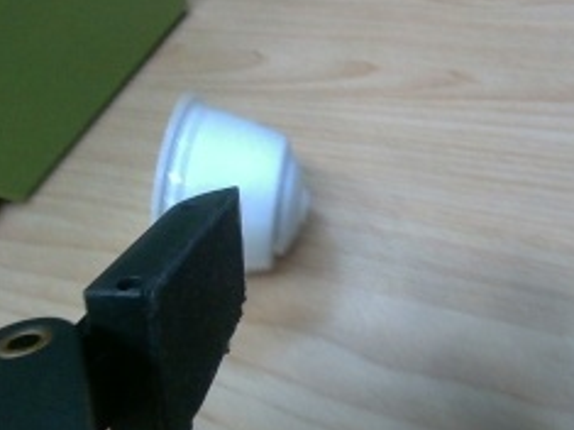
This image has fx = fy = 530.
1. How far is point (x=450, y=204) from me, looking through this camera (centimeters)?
15.9 centimetres.
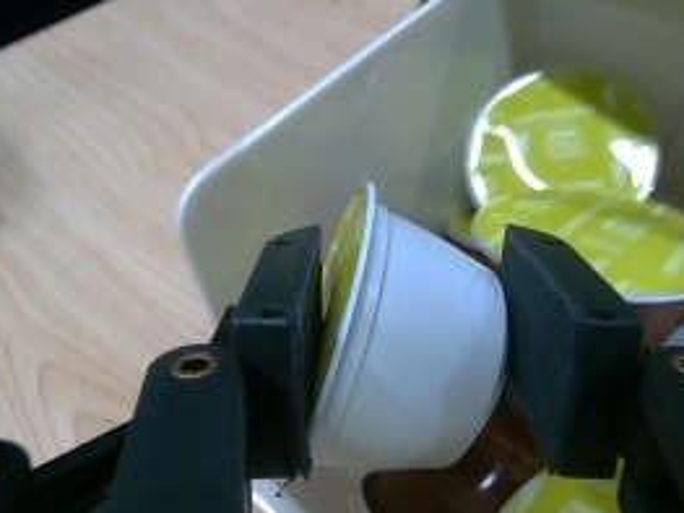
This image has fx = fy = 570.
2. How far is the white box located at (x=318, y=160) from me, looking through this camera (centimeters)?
12.6 centimetres.
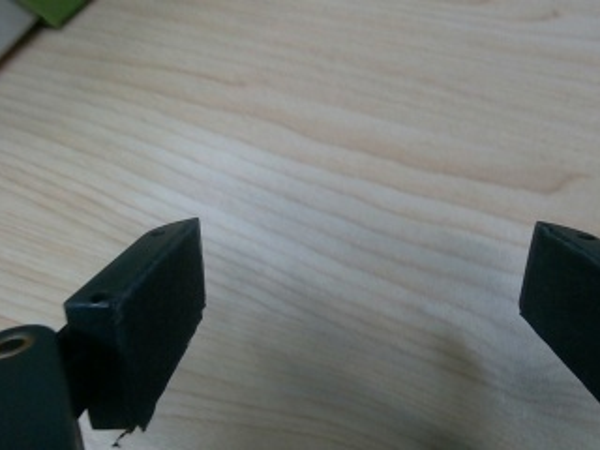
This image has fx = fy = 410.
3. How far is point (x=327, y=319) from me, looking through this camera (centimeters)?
12.1 centimetres.
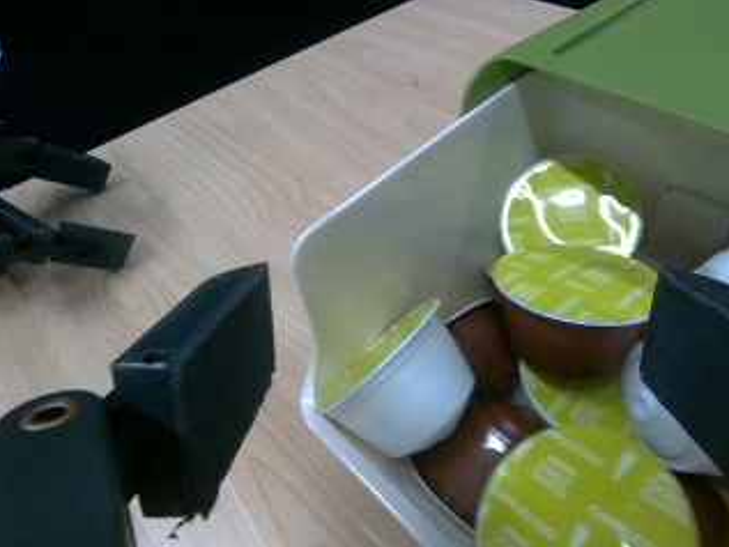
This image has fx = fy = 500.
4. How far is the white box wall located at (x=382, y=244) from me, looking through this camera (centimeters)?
16.5 centimetres.
